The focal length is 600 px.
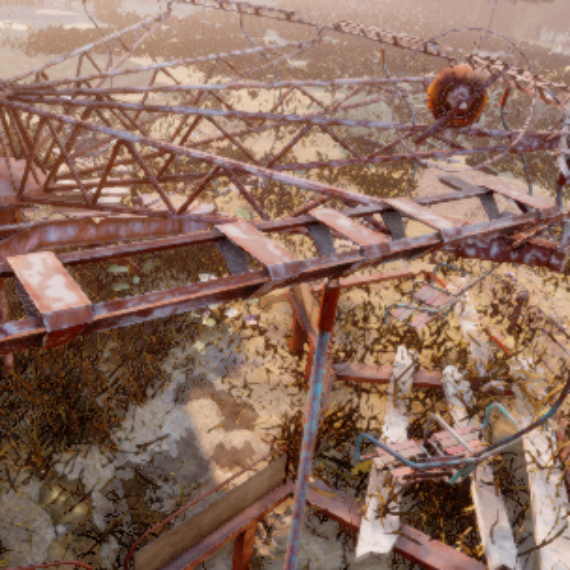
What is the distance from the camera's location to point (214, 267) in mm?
9917

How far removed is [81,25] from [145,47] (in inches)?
284

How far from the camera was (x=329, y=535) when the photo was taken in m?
5.67

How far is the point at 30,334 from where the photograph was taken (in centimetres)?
123

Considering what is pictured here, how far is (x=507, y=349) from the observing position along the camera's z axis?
711cm

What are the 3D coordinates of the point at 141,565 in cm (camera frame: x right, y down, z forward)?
(-98, 192, 413)

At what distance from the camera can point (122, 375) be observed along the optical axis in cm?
683

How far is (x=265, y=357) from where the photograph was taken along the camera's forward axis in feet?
26.2

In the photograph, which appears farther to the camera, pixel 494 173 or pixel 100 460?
pixel 494 173

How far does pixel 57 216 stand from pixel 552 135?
4868mm

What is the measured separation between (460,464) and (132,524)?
3138mm

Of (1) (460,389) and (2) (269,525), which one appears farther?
(1) (460,389)

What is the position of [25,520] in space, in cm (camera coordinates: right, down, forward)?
(-238, 216, 553)

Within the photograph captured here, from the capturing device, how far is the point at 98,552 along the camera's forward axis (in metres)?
5.45

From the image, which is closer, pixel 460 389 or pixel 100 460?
pixel 100 460

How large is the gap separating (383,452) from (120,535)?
2725 millimetres

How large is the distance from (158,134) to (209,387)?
34.5 ft

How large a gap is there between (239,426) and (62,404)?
76.0 inches

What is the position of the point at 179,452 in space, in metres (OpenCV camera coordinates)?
(-1.16, 1.84, 6.61)

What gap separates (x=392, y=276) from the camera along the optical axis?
9140 millimetres

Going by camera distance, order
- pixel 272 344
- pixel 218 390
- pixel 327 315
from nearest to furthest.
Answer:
pixel 327 315 → pixel 218 390 → pixel 272 344

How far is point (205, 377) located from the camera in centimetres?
750

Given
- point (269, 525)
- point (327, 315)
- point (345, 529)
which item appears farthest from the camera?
point (269, 525)
